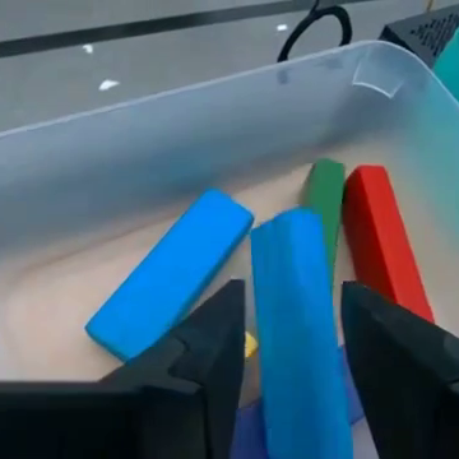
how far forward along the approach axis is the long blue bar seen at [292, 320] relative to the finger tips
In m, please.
0.007m
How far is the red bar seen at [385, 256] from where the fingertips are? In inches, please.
2.9in
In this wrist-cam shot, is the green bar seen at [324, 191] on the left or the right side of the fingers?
Right
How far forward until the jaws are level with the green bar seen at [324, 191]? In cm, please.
7.9cm
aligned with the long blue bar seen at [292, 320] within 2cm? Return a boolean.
True
